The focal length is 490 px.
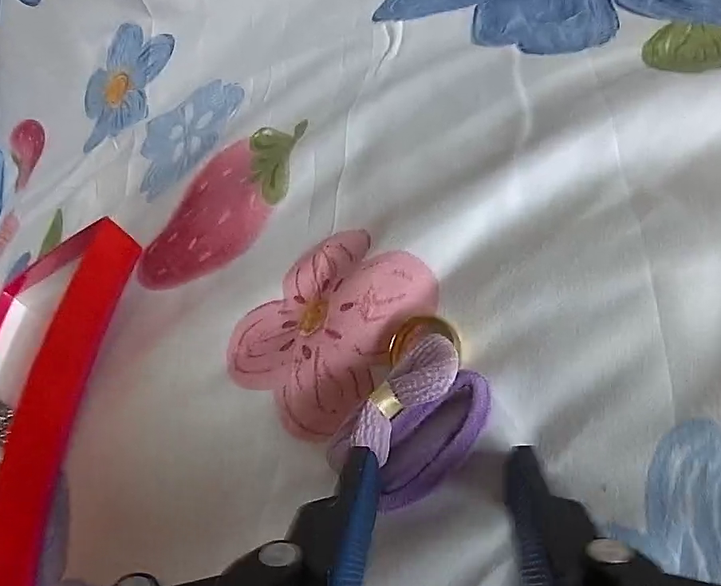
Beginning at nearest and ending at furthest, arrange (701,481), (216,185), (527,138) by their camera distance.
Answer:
(701,481), (527,138), (216,185)

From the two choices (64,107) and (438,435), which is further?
(64,107)

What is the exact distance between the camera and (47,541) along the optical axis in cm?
16.7

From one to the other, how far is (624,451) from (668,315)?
1.54 inches

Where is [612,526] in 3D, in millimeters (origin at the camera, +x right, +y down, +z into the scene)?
(56, 53, 92)

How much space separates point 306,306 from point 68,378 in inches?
4.78

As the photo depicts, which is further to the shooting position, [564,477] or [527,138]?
[527,138]

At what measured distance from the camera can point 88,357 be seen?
0.683 ft

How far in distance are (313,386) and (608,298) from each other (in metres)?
0.098

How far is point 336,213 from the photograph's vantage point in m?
0.205

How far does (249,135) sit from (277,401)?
0.192 meters

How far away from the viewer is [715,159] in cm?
12.8

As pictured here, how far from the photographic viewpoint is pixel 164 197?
32.4cm

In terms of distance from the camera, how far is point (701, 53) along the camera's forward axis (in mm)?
159

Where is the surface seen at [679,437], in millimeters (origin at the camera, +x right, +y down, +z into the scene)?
(74, 33, 94)

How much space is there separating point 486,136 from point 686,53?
104 millimetres

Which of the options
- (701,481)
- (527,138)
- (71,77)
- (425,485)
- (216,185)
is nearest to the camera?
(701,481)

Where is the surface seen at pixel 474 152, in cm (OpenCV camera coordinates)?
(4.3, -5.5, 18.1)

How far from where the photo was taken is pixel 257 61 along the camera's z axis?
0.350 m

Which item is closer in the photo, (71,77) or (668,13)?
(668,13)

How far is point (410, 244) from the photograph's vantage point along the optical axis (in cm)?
17.2

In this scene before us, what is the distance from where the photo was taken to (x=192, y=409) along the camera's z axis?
180 millimetres

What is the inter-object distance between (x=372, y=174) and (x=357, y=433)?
0.122m
